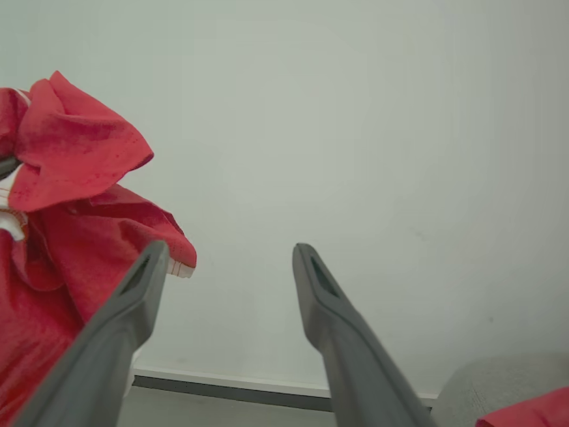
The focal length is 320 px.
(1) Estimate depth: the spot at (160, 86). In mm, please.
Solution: around 646 mm
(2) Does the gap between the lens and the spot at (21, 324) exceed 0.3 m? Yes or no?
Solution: no
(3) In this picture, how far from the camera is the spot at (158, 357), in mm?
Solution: around 812 mm
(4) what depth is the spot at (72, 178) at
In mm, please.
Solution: around 164 mm
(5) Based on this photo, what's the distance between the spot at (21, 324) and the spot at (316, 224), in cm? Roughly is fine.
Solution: around 55 cm
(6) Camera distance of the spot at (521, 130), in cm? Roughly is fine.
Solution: around 58 cm
